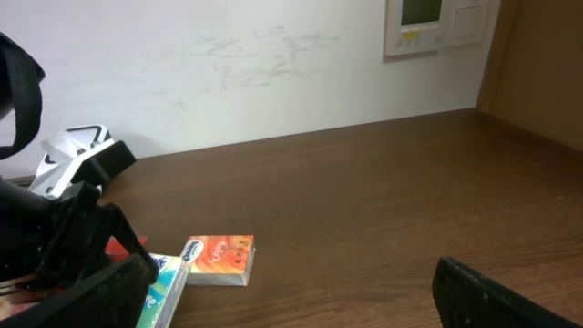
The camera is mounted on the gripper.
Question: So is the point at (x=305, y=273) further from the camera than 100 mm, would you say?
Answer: yes

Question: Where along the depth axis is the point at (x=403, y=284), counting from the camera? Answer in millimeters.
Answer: approx. 287 mm

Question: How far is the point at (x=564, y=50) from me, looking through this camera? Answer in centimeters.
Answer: approx. 50.9 cm

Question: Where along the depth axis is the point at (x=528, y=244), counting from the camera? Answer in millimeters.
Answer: approx. 316 mm

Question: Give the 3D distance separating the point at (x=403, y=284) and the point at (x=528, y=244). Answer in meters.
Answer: approx. 0.153 m

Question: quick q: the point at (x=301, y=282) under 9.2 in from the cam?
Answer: no

